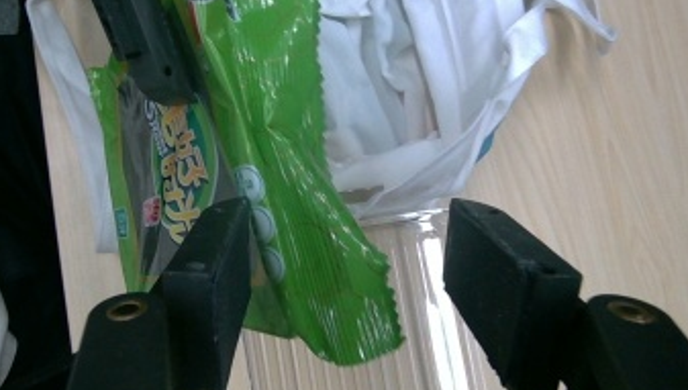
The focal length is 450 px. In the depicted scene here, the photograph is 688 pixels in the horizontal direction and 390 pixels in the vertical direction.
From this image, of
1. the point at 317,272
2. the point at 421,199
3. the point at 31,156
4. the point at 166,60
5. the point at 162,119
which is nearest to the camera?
the point at 317,272

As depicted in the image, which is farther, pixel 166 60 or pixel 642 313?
pixel 166 60

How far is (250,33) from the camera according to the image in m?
0.10

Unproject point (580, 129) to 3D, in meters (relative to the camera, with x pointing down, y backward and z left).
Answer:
(-0.053, -0.376, -0.191)

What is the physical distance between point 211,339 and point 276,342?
9.83 inches

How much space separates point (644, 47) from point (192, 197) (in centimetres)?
42.0

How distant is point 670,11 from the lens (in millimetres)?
410

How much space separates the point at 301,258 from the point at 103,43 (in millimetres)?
301

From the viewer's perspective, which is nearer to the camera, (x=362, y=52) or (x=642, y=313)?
(x=642, y=313)

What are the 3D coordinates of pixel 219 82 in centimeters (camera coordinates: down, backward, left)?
(-2.5, -9.9, 2.8)

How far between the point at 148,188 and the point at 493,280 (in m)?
0.13

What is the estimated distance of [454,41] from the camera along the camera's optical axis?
0.29 metres

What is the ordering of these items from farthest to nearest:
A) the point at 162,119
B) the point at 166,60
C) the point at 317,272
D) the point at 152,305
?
the point at 162,119
the point at 166,60
the point at 317,272
the point at 152,305

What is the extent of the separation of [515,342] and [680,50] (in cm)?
44.6

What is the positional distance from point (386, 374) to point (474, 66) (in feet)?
0.70

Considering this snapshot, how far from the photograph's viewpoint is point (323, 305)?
9.7 centimetres

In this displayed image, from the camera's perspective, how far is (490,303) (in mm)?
83

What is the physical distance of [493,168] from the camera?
35.6 centimetres

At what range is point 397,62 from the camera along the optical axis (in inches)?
13.28

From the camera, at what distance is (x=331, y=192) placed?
0.320 feet

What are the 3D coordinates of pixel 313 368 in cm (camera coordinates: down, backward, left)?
(12.1, -30.6, 2.2)

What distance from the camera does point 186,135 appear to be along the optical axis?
0.447 ft

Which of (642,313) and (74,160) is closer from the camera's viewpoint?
(642,313)
